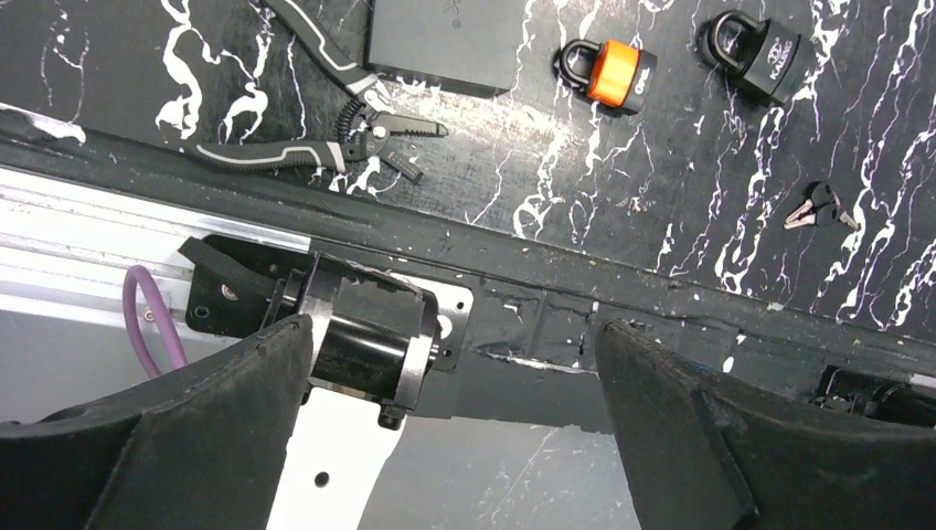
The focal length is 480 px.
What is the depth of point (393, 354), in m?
0.226
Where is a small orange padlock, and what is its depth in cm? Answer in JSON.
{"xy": [621, 63], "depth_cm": 35.3}
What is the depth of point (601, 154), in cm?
38.7
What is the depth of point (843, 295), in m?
0.488
